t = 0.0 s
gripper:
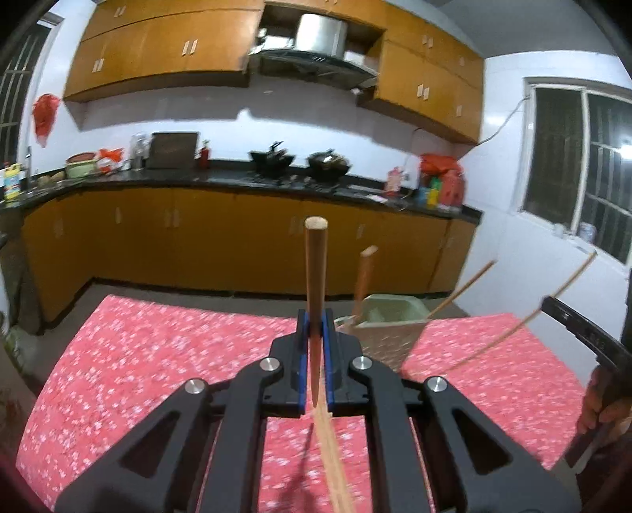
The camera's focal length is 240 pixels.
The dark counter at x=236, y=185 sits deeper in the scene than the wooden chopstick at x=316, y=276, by 3.8 ft.
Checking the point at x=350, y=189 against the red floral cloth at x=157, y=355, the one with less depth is the red floral cloth at x=157, y=355.
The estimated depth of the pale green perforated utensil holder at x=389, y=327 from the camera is 1.0 ft.
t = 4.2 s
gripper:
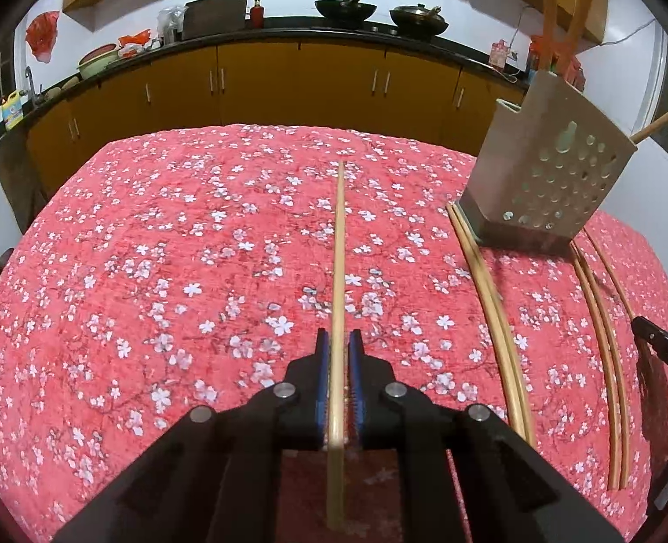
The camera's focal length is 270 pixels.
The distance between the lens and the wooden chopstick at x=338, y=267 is 0.5 ft.
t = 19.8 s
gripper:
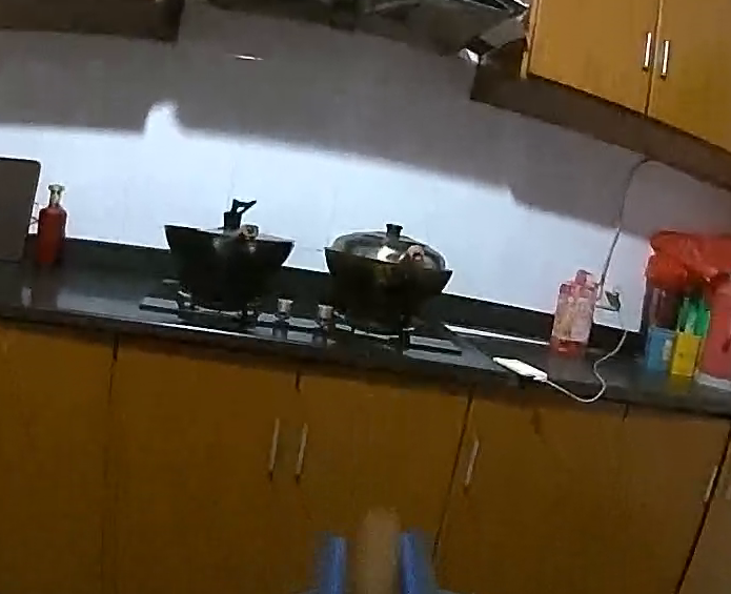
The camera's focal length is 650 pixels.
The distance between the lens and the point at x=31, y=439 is 4.0 ft.
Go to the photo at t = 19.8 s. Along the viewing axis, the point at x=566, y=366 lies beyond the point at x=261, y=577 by 0.9 ft.
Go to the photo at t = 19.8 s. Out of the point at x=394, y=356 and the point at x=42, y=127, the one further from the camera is the point at x=42, y=127.
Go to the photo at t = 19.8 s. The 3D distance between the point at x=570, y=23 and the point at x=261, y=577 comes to 5.2 ft.
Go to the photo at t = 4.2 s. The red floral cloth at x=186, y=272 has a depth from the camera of 0.5 ft.
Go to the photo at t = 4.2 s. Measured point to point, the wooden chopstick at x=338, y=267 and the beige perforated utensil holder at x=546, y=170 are 0.5 ft apart.
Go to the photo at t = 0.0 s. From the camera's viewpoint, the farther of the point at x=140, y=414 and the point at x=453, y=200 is the point at x=453, y=200.
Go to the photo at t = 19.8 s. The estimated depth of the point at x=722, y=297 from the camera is 5.8 ft.
